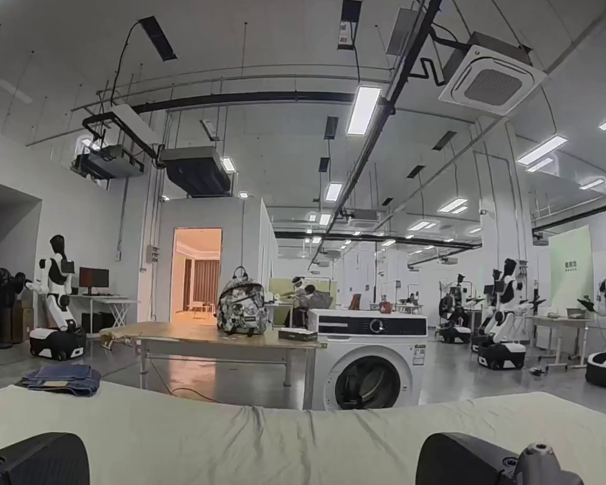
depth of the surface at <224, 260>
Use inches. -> 251.4 in
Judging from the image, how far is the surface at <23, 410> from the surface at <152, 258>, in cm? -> 611.5 cm
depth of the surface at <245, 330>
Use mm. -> 1345 mm
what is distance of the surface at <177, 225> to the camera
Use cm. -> 646.8 cm
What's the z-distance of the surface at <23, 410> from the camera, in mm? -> 445 mm
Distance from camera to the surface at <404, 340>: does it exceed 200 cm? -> No
